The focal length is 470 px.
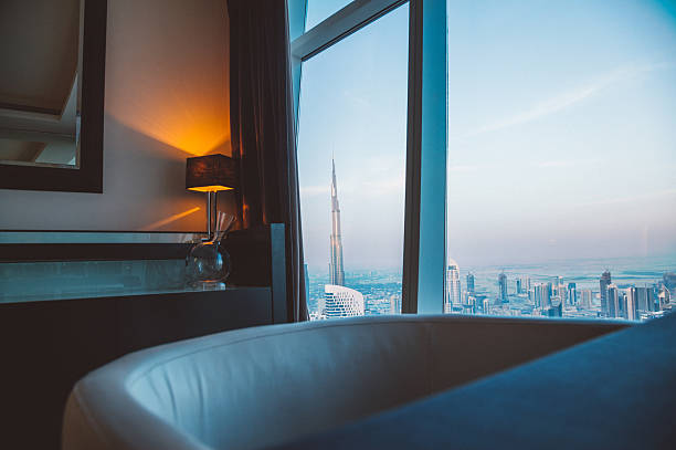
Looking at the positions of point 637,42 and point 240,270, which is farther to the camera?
point 240,270

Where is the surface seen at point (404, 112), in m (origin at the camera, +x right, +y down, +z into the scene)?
(0.32, -0.54, 2.28)

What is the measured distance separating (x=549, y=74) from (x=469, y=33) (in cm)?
45

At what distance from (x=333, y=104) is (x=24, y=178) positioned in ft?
6.05

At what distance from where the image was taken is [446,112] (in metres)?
2.10

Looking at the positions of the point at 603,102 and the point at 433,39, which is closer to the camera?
the point at 603,102

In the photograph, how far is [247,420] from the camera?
0.56 meters

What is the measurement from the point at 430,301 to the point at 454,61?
1061mm

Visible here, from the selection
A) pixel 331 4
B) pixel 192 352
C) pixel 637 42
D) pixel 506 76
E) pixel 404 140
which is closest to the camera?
pixel 192 352

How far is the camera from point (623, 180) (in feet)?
4.90

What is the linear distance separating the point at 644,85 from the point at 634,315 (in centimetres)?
71

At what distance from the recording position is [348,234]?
2633 millimetres

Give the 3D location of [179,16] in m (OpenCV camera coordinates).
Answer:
(-1.12, -1.47, 3.32)

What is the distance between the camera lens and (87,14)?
9.64 feet

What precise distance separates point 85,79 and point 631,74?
9.51ft

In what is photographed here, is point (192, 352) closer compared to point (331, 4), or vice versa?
point (192, 352)

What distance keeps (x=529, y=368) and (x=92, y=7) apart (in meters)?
3.44

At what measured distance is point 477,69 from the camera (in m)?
1.96

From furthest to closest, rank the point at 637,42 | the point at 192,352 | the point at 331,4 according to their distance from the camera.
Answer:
the point at 331,4 → the point at 637,42 → the point at 192,352

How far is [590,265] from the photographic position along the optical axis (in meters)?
1.58

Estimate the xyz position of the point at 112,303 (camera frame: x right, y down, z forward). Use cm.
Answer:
(-86, 30, 179)

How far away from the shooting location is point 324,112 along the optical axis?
9.46ft

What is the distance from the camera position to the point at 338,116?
2.74 m
